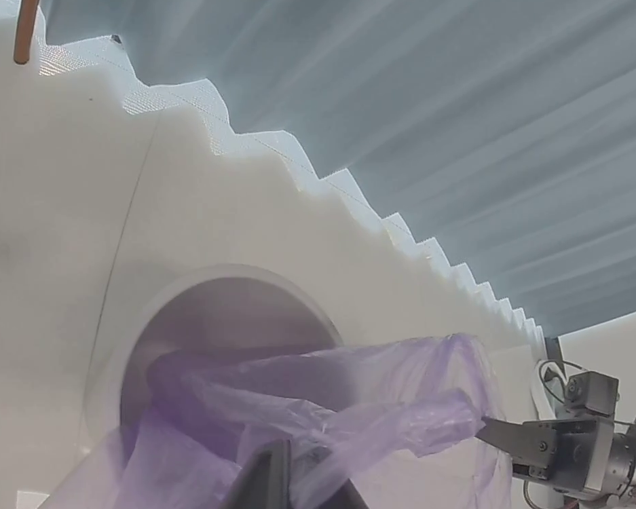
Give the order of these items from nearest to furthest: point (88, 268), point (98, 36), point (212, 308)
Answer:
point (212, 308) → point (88, 268) → point (98, 36)

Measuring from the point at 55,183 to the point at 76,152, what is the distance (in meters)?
0.065

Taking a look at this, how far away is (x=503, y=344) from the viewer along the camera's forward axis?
1347 millimetres

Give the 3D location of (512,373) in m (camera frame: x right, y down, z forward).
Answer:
(0.823, 0.489, 1.336)

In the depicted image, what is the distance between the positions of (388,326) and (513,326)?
1021 mm

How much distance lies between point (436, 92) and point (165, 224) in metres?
0.518

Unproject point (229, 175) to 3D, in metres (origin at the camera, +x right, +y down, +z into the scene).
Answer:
(-0.165, -0.150, 0.642)

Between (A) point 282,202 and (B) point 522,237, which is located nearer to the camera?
(A) point 282,202

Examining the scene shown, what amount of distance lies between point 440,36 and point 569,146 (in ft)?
1.338

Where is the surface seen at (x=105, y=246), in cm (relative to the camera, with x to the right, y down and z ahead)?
(-28.9, -1.2, 42.8)

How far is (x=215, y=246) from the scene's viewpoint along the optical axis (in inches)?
22.12

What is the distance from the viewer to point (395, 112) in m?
0.645

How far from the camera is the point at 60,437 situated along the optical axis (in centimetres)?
30.6

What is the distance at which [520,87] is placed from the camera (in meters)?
0.606

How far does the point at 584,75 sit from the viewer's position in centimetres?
54.6

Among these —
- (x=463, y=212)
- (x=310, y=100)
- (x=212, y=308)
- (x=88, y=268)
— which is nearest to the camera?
(x=212, y=308)

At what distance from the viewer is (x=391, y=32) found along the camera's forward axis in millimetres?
538

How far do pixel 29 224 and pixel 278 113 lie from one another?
1.558 feet

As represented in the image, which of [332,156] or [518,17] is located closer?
[518,17]

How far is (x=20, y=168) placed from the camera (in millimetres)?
370

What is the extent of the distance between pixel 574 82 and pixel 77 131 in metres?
0.885

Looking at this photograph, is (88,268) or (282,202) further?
(282,202)

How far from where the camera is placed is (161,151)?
55.0 centimetres
